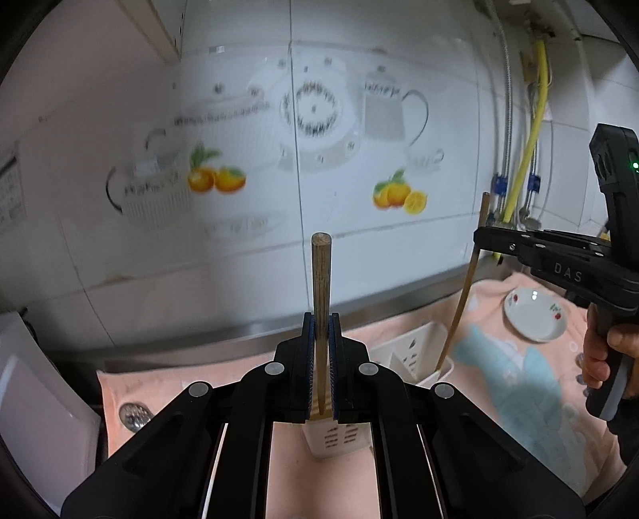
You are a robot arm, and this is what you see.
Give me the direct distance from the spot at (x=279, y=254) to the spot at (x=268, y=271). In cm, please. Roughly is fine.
3 cm
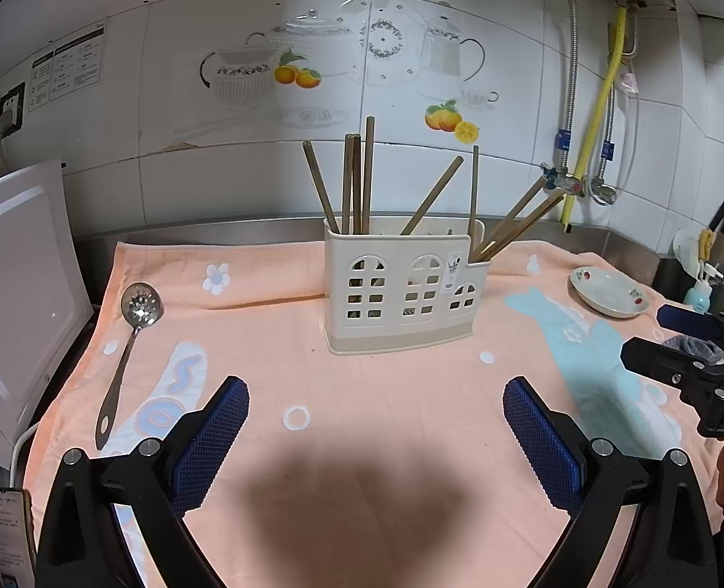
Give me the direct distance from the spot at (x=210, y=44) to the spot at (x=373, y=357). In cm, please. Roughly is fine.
47 cm
